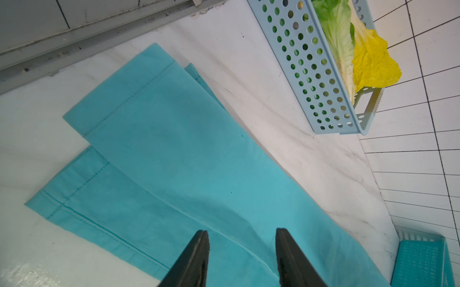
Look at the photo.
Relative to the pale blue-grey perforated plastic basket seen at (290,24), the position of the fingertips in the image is lower.
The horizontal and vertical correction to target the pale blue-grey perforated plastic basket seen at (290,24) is 7 cm to the right and 13 cm up.
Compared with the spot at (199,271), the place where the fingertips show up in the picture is higher.
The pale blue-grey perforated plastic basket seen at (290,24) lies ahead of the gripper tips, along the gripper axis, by 21 cm.
